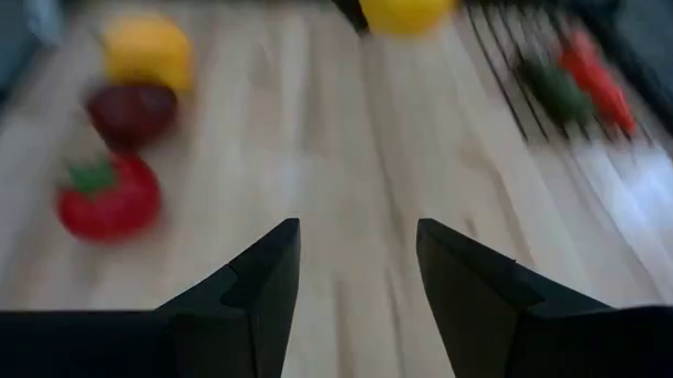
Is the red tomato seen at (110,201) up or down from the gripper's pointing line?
down
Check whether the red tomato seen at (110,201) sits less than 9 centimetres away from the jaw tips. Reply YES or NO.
NO
